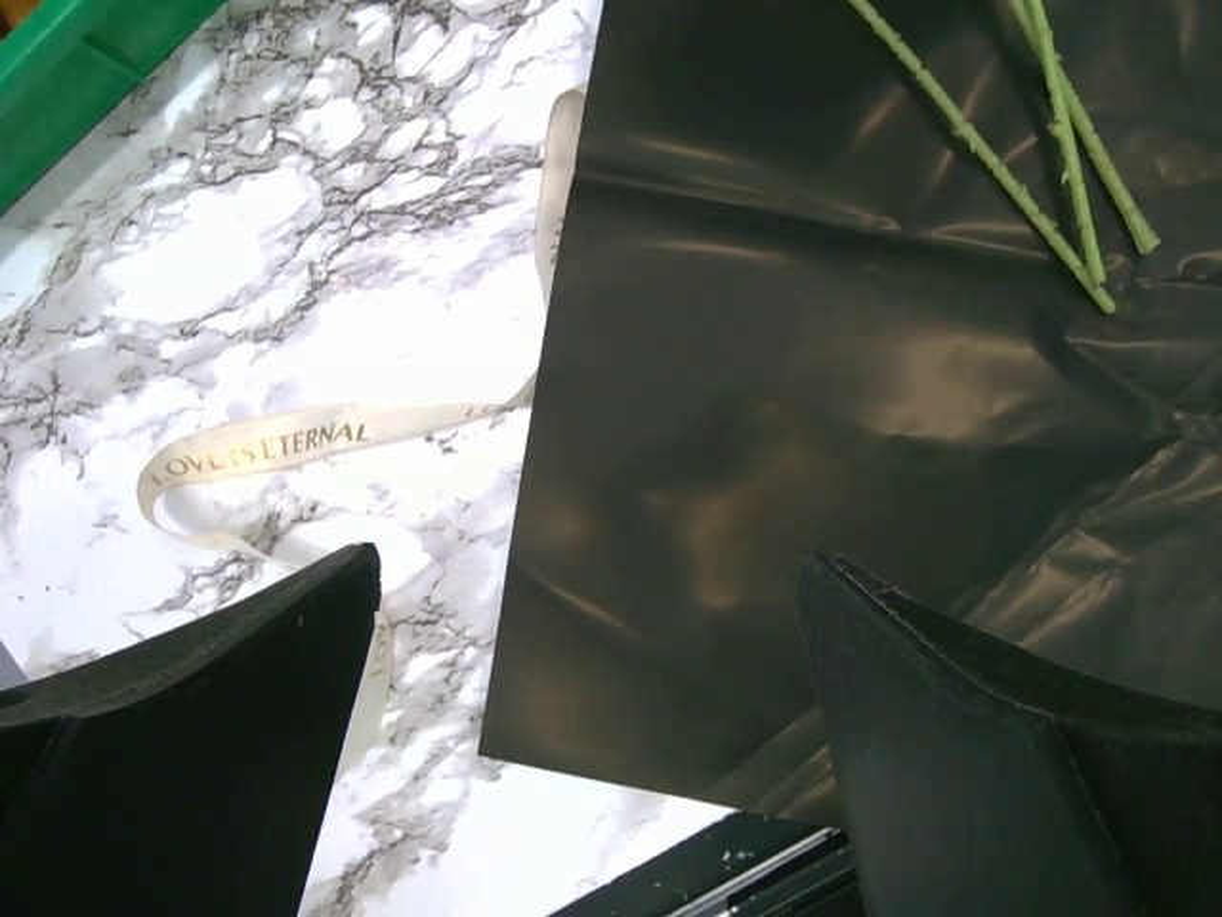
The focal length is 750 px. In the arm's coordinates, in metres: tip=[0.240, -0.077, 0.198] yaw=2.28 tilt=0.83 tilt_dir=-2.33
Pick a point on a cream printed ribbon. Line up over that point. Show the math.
Cream printed ribbon: at (298, 438)
Where the gripper would land: (646, 489)
Gap right in the image: about -0.162 m
Gap up in the image: about 0.023 m
Image right, in the arm's axes = (cos(yaw), sin(yaw)) = (cos(2.28), sin(2.28)) = (-0.651, 0.759)
Image up, in the arm's axes = (-sin(yaw), cos(yaw)) = (-0.759, -0.651)
Move = gap right * image right + gap up * image up = -0.162 * (-0.651, 0.759) + 0.023 * (-0.759, -0.651) = (0.088, -0.138) m
Target = tip + move = (0.240, -0.077) + (0.088, -0.138) = (0.328, -0.215) m
Length of the move = sqrt(0.088^2 + (-0.138)^2) = 0.164 m
Lined up before the move (within 0.02 m)? 0.164 >= 0.02, so no
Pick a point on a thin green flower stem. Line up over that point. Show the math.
Thin green flower stem: at (927, 81)
Where the gripper would land: (646, 489)
Gap right in the image: about 0.114 m
Gap up in the image: about 0.166 m
Image right, in the arm's axes = (cos(yaw), sin(yaw)) = (cos(2.28), sin(2.28)) = (-0.651, 0.759)
Image up, in the arm's axes = (-sin(yaw), cos(yaw)) = (-0.759, -0.651)
Move = gap right * image right + gap up * image up = 0.114 * (-0.651, 0.759) + 0.166 * (-0.759, -0.651) = (-0.200, -0.022) m
Target = tip + move = (0.240, -0.077) + (-0.200, -0.022) = (0.040, -0.099) m
Length of the move = sqrt((-0.200)^2 + (-0.022)^2) = 0.201 m
Lined up before the move (within 0.02 m)? 0.201 >= 0.02, so no
